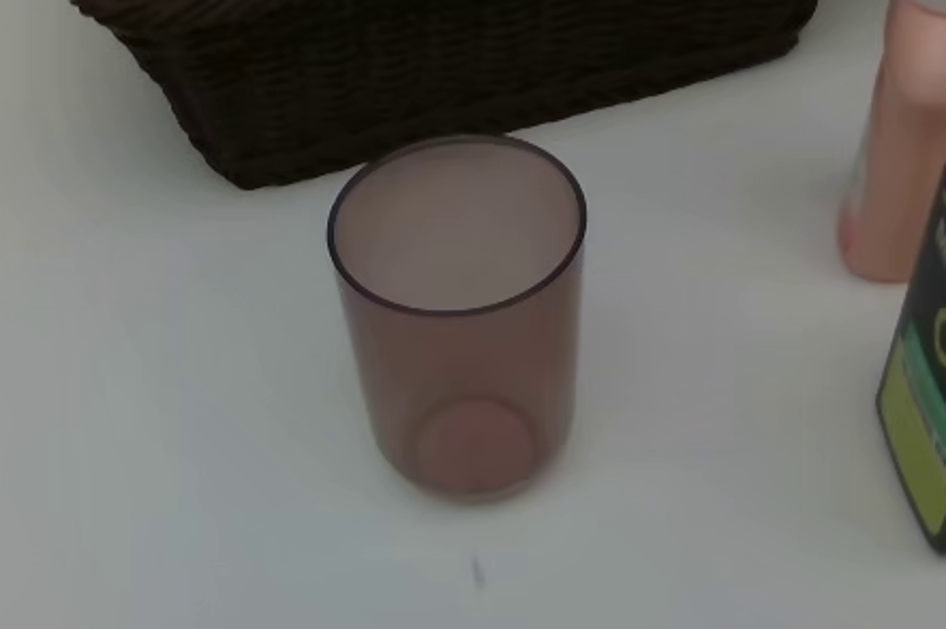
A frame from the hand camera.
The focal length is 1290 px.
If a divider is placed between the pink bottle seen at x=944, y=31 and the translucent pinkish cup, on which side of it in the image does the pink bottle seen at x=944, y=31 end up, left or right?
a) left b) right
b
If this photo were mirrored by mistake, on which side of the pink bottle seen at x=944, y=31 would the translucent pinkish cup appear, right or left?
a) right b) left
a
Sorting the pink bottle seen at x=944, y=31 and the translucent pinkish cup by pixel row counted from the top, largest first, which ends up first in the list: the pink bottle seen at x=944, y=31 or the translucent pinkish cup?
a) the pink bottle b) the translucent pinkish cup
b
